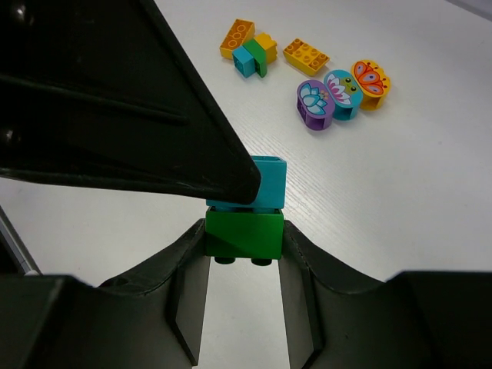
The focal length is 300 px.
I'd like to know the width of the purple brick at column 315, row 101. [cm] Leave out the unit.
4.4

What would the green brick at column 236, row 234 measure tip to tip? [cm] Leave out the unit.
3.1

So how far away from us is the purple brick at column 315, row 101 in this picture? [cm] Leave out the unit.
39.1

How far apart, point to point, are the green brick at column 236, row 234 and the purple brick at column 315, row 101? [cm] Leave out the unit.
31.1

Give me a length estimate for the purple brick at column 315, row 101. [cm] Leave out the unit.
6.7

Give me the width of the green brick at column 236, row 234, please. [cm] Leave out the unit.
2.0

